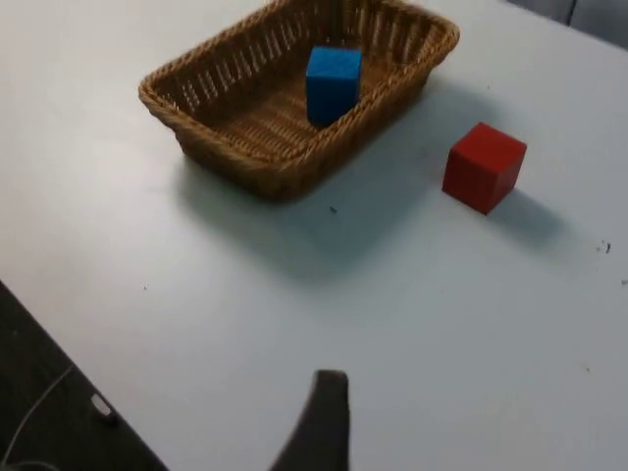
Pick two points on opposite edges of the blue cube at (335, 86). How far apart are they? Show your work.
Actual size ≈ 5.2 cm
Endpoints: (306, 86), (359, 86)
Size in the image = 359 − 306 = 53 px
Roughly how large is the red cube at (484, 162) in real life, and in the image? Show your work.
Actual size ≈ 6.9 cm
Endpoints: (464, 203), (500, 132)
Size in the image = √((500 − 464)² + (203 − 132)²) = 80 px
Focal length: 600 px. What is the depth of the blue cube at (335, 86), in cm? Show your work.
Distance from the camera = focal length × actual size ÷ size in the image = 600 × 5.2 ÷ 53 = 58.9 cm
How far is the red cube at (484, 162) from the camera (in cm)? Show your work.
Distance from the camera = focal length × actual size ÷ size in the image = 600 × 6.9 ÷ 80 = 51.8 cm
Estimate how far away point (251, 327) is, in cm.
46.8
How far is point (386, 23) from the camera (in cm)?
67.1
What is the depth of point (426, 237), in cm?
52.7
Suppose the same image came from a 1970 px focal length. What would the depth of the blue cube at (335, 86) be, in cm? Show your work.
Distance from the camera = focal length × actual size ÷ size in the image = 1970 × 5.2 ÷ 53 = 193.3 cm
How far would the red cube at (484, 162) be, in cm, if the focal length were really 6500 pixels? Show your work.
Distance from the camera = focal length × actual size ÷ size in the image = 6500 × 6.9 ÷ 80 = 560.6 cm
